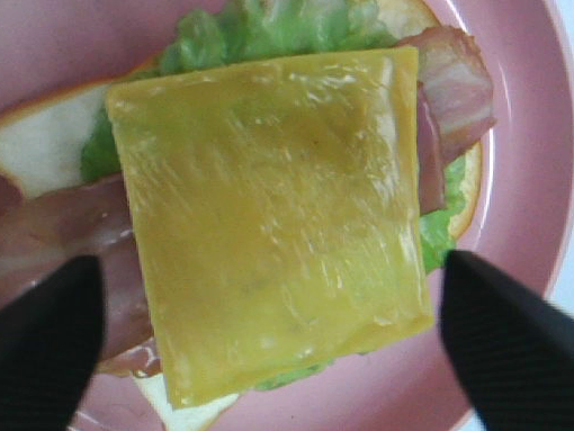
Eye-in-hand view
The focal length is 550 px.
The cheese at (263,221) sits 13.3 centimetres from the camera.
The gripper's vertical error to the cheese at (263,221), expressed in its own frame, is 0.9 centimetres up.
